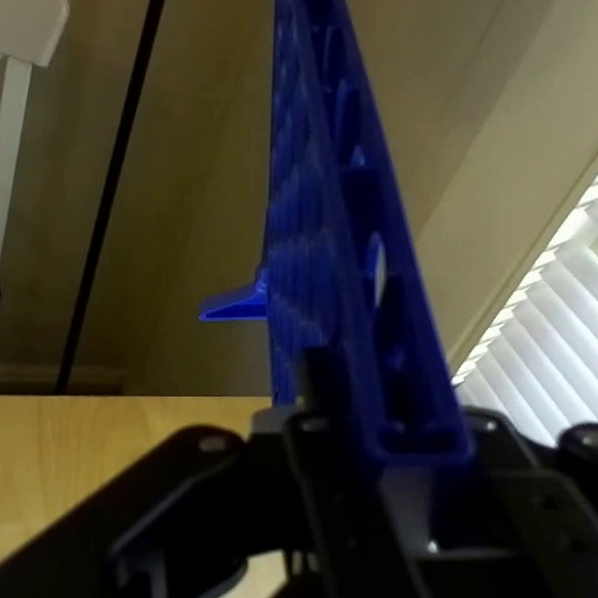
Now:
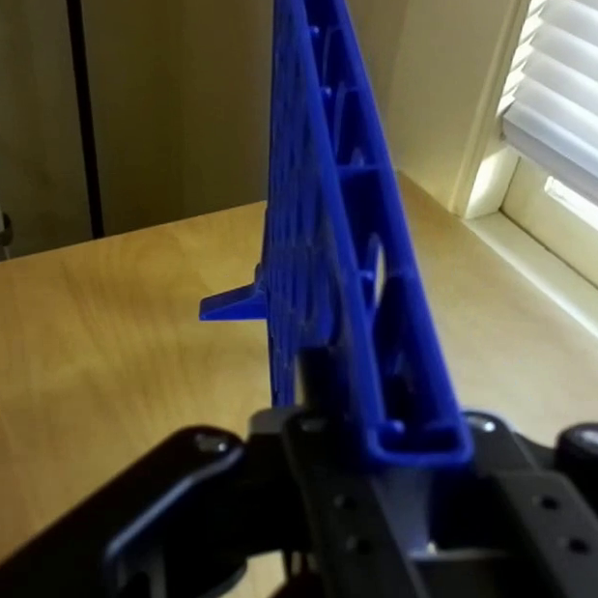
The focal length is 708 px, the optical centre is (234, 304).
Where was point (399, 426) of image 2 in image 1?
on the gripper
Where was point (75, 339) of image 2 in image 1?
[31, 496]
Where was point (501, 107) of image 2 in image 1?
[455, 383]
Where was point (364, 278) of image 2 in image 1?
moved
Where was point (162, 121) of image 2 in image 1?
[169, 236]
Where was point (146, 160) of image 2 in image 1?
[143, 264]
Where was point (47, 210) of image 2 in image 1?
[37, 279]
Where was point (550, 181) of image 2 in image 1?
hidden
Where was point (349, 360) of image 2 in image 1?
on the gripper
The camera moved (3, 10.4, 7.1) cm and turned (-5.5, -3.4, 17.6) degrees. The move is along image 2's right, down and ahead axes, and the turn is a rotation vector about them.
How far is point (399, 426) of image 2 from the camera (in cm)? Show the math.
Same point in image 1: it moves with the camera, so can't triangulate
Estimated depth ≈ 11.4 cm
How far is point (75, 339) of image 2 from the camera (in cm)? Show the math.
Same point in image 1: (31, 496)
Lens distortion: small
Corrected for the turn = (31, 496) rotated by (5.5, 3.4, -17.6) degrees = (134, 468)
Disparity in y = 468 − 339 = 129 px
Pixels from centre = 468 − 304 = 164 px
Depth = (focal length × move down − pixels from centre × move ahead) ÷ disparity = (708 × 10.4 − 164 × 7.1) ÷ 129 = (7363.2 − 1164.4) ÷ 129 = 6198.8 ÷ 129 = 48.1 cm
